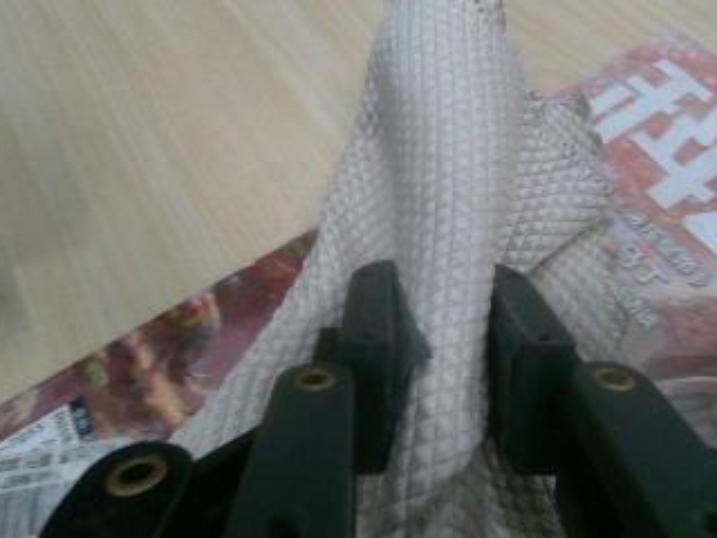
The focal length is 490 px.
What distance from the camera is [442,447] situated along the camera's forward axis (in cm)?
7.2

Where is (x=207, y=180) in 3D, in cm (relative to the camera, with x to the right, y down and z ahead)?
(-4.5, -2.6, 14.8)

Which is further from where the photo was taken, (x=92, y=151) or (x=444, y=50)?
(x=92, y=151)

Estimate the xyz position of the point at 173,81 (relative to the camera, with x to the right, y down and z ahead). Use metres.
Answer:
(-0.062, -0.063, 0.167)

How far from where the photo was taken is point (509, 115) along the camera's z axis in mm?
91

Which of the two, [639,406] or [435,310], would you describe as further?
[435,310]

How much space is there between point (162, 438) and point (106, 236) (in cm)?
6.4

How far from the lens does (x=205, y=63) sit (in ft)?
0.56

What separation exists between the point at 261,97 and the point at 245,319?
0.08 metres

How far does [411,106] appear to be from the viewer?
0.09 m

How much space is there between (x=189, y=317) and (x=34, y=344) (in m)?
0.04

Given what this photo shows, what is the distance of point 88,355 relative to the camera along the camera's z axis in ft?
0.40

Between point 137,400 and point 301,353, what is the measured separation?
0.161 ft

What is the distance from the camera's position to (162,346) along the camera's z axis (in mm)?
121

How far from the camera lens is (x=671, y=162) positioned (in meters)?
0.13

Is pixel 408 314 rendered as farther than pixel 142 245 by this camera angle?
No

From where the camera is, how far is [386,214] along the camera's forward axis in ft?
0.32

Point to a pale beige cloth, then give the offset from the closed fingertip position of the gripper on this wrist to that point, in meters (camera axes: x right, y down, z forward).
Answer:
[453, 211], offset (0.001, -0.016, -0.027)
